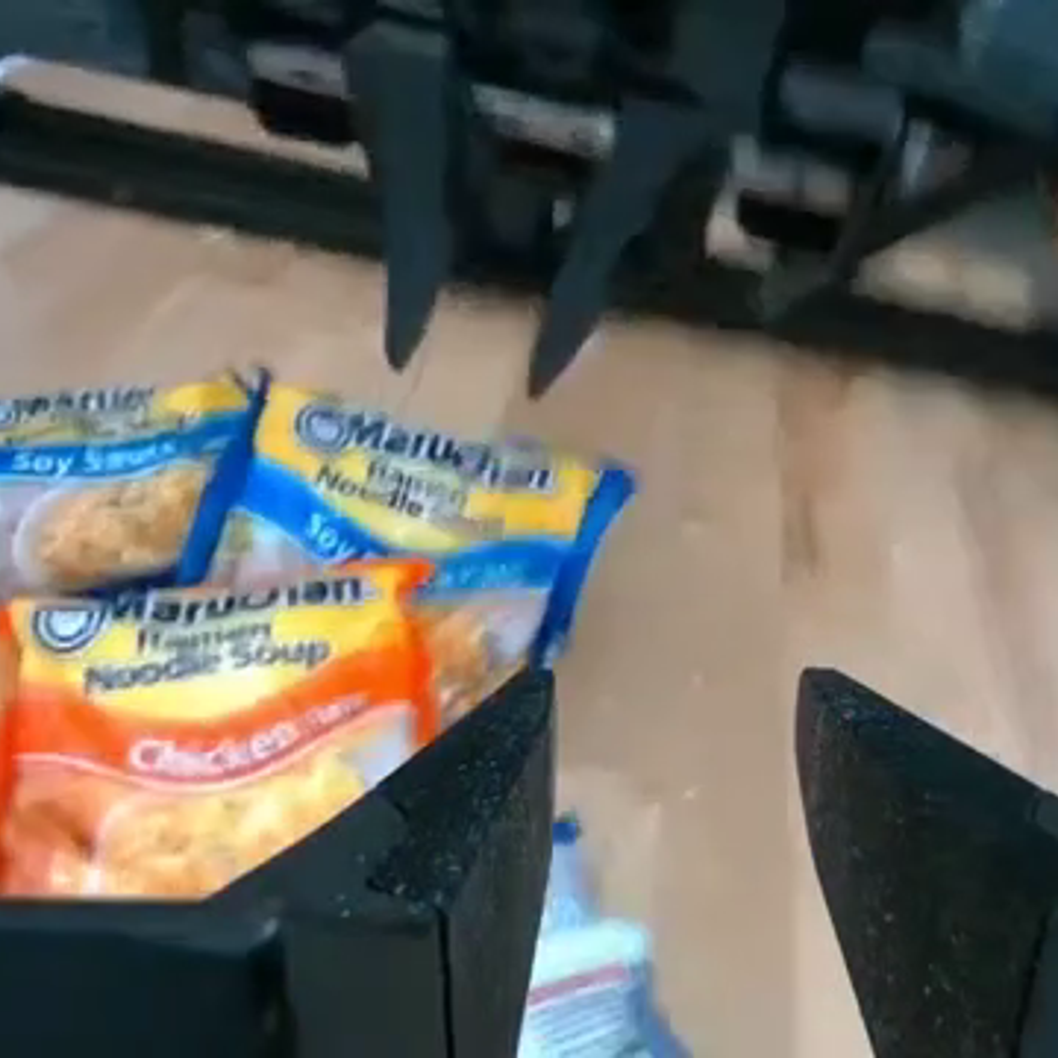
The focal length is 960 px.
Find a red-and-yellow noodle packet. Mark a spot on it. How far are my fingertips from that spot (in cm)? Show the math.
Where the fingertips would meet: pixel (673, 705), depth ≈ 11.0 cm
Red-and-yellow noodle packet: pixel (227, 706), depth ≈ 26.7 cm
Ahead = object depth − fingertip depth = 26.7 − 11.0 = 15.7 cm
Right of the fingertips ≈ -11.1 cm
Down from the fingertips ≈ 2.8 cm
Total distance = √(ahead² + right² + down²) = √(15.7² + (-11.1)² + 2.8²) = 19.4 cm
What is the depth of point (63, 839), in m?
0.253
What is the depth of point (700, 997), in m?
0.288
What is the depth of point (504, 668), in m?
0.329
